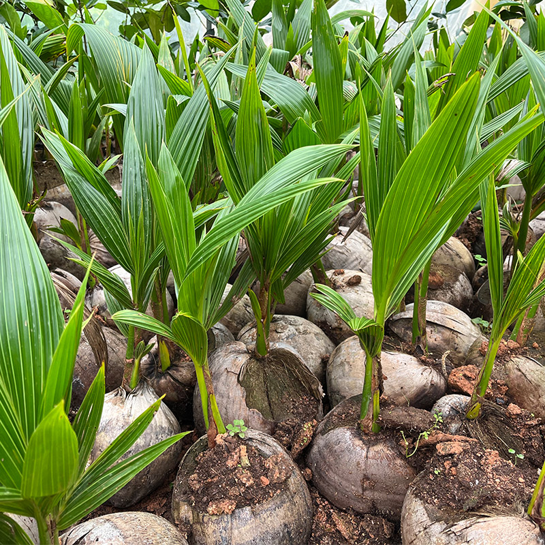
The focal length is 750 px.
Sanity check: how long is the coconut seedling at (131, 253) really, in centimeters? roughly 81.0 cm
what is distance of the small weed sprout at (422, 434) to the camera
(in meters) roughly 1.312 m
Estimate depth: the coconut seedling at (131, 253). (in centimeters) roughly 133.4 cm
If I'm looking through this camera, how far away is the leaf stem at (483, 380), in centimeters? roughly 130.9 cm
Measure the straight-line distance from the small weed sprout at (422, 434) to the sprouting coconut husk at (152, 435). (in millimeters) roughly 484 mm
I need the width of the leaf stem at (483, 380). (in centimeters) roughly 2.1 cm
